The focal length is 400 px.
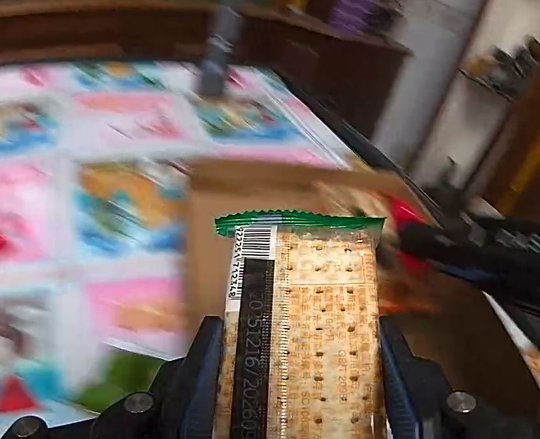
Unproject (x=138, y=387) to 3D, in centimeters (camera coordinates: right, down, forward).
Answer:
(-7.1, 8.9, 18.8)

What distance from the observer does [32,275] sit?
22.2cm

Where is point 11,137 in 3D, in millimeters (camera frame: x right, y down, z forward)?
(-263, -83, 332)

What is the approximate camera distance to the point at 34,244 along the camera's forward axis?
0.795 ft

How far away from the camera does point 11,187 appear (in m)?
0.28

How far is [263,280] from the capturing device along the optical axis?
0.388 feet

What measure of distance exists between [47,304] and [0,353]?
4.5 cm

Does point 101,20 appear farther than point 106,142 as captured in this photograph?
Yes

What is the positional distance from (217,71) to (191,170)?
0.741 ft

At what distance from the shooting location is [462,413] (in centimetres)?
6.8

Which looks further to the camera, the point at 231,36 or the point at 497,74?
the point at 497,74

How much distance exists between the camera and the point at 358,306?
0.11 m

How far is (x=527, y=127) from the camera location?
1043mm

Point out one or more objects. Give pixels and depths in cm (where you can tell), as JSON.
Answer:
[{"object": "patterned tablecloth", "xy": [0, 202], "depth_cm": 26.3}, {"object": "cardboard box", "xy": [238, 202]}]

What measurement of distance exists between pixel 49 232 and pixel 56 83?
0.921 ft

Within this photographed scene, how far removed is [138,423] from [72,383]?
0.14 m

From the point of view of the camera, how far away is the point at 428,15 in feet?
4.63
